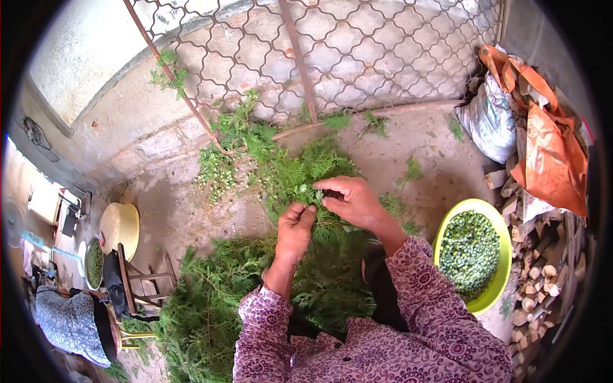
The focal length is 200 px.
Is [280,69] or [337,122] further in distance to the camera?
[337,122]

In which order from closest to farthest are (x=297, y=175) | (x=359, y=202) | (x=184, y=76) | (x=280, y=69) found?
1. (x=359, y=202)
2. (x=297, y=175)
3. (x=184, y=76)
4. (x=280, y=69)

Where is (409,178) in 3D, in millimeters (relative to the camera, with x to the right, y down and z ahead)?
(512, -58, 839)

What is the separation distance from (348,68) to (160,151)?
1.24m

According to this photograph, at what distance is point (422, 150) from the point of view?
2.894ft

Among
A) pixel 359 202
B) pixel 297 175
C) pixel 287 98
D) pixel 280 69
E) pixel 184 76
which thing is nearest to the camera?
pixel 359 202

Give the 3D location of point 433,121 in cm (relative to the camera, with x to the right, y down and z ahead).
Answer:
(80.5, -42.3, 95.5)

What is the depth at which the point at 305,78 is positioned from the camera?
75.9 cm

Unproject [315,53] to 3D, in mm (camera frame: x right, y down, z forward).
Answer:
(58, -634, 748)

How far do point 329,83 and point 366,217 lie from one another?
81.0 centimetres

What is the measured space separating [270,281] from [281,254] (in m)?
0.05

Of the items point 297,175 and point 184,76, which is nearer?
point 297,175

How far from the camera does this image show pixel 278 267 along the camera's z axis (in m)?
0.31

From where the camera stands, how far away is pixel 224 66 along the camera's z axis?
73.2 centimetres

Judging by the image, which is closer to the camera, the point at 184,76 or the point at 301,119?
the point at 184,76

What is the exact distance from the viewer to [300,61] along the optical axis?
0.68 meters

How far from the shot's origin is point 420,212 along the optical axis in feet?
2.53

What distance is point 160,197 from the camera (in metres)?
1.03

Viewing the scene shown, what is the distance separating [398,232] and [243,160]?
0.90m

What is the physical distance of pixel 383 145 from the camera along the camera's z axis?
93.4 cm

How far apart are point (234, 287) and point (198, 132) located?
866mm

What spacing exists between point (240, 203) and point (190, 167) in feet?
1.60

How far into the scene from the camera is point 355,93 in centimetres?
92.3
